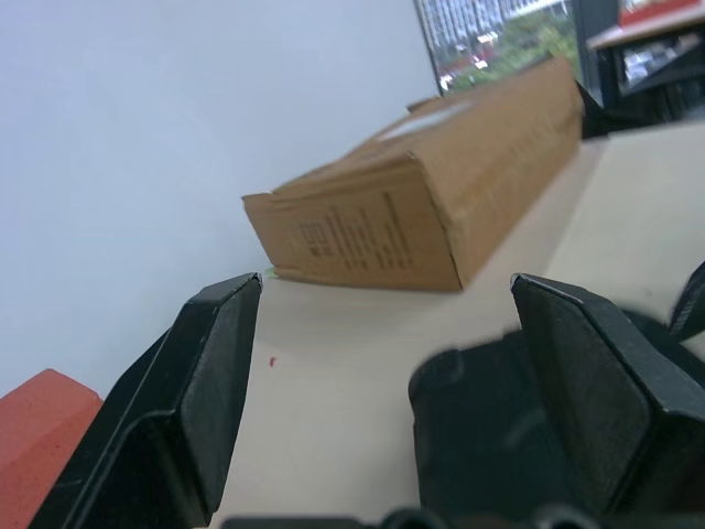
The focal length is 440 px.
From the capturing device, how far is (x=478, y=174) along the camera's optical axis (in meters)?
0.429

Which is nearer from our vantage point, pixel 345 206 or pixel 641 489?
pixel 641 489

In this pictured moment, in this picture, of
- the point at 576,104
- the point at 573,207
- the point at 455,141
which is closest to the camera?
the point at 455,141

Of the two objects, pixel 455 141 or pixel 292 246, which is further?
pixel 292 246

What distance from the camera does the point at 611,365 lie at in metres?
0.066

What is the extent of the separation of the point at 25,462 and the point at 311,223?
321mm

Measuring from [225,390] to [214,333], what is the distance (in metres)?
0.010

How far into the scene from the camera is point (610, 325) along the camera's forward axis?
2.78 inches

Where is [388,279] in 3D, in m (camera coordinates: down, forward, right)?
(0.015, 0.459, 0.035)

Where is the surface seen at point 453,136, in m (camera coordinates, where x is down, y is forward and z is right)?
(-0.117, 0.398, 0.089)

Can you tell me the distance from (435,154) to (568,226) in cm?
17.6

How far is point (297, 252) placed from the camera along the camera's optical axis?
531 mm

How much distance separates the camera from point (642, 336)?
68mm

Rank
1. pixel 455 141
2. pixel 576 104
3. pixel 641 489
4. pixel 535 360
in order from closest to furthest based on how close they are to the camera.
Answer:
pixel 641 489, pixel 535 360, pixel 455 141, pixel 576 104

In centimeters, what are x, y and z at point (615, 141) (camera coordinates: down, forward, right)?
(-16.9, 59.8, 35.7)

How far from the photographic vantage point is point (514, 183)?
1.592 ft

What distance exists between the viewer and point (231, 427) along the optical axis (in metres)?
0.076

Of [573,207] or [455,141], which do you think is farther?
[573,207]

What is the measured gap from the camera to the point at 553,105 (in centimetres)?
57.2

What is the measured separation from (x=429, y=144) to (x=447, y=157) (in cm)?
2.9

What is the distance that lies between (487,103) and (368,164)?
0.159m

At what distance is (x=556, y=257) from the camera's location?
0.407 m

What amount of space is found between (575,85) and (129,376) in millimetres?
728
